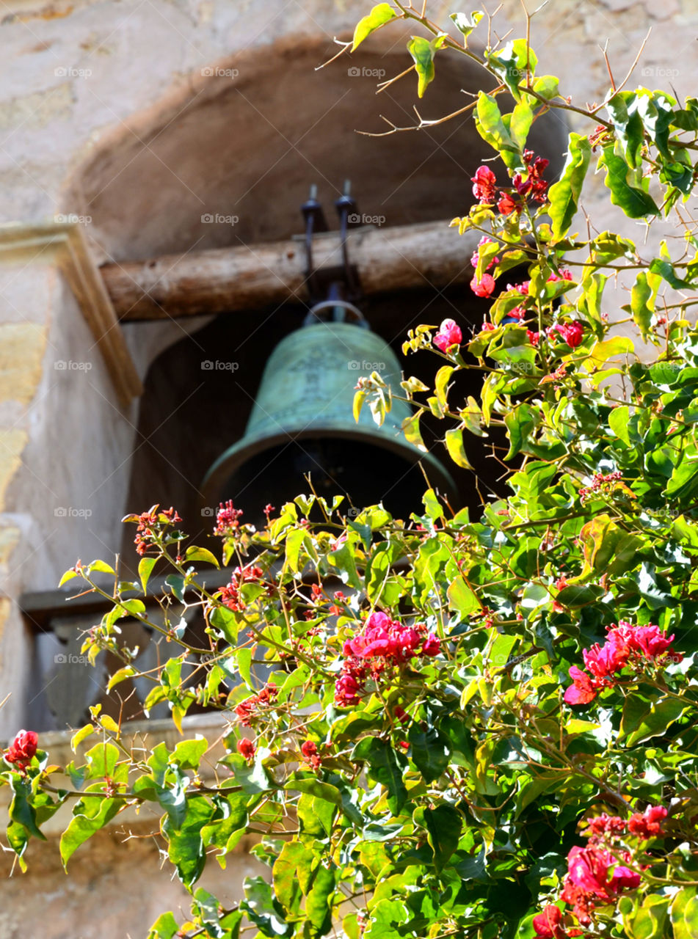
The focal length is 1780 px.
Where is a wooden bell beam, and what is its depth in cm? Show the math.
Location: (285, 271)
Edge pixels: (108, 291), (475, 249)
Apparent size = √((475 - 108)² + (291 - 249)²) = 369 px
Real size ≈ 97.5 cm
Distance = focal length × real size / apparent size = 1780 × 97.5 / 369 = 470.3 cm
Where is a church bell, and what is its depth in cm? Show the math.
Location: (326, 422)
Edge pixels: (315, 490), (349, 200)
Apparent size = √((349 - 315)² + (490 - 200)²) = 292 px
Real size ≈ 68.7 cm
Distance = focal length × real size / apparent size = 1780 × 68.7 / 292 = 418.8 cm
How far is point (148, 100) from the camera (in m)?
4.815
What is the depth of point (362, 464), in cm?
422.1
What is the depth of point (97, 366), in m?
4.647
